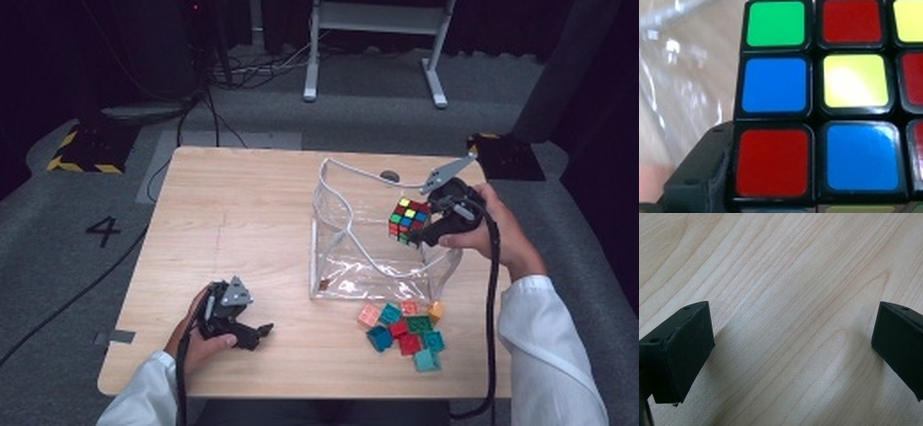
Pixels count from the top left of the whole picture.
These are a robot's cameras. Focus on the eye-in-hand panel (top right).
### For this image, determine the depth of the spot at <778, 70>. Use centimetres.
~8.8 centimetres.

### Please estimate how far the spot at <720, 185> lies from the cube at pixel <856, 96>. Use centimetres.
~3.6 centimetres.

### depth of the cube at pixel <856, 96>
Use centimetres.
~8.2 centimetres.

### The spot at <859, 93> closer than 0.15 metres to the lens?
Yes.

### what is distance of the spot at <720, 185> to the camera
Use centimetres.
~7.4 centimetres.

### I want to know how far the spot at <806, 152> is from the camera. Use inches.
~3.0 inches.

